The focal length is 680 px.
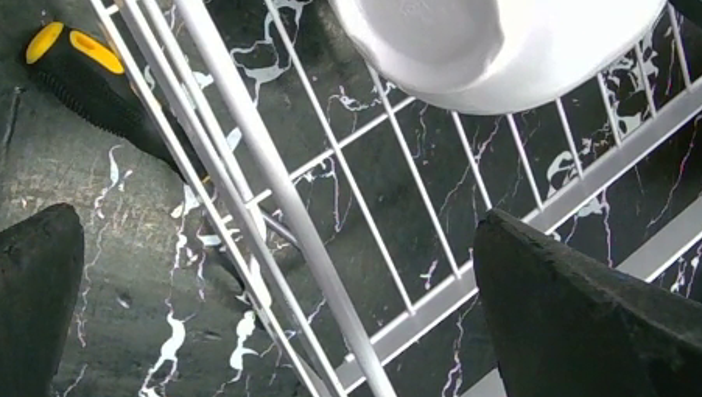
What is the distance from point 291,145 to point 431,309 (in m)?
0.09

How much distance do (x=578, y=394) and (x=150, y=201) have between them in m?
0.21

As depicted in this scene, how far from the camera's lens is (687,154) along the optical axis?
0.43 metres

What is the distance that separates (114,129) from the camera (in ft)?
0.79

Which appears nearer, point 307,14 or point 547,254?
point 547,254

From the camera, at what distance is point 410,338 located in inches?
11.16

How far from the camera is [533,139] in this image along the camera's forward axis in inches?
14.51

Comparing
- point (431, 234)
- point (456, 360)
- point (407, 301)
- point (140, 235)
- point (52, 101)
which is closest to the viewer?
point (52, 101)

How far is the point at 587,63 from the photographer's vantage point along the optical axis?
0.573 ft

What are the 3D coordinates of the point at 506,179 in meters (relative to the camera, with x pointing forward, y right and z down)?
(0.367, 0.082, -0.011)

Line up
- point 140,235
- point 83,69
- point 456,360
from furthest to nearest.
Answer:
point 456,360
point 140,235
point 83,69

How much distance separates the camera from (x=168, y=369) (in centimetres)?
29.9

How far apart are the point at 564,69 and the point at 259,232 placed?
89 mm

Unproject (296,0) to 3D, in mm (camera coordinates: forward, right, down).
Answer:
(281, -23, -84)

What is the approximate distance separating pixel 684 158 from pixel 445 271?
0.18m

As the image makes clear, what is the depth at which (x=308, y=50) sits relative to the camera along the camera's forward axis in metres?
0.29

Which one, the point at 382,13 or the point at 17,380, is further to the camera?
the point at 382,13

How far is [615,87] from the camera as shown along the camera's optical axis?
390 mm

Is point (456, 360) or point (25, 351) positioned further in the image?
point (456, 360)

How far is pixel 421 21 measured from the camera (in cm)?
17.6

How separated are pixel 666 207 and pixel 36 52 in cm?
37.8

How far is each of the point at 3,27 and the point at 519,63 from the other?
7.08 inches

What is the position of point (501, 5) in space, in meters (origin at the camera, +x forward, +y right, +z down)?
(0.161, 0.036, -0.046)
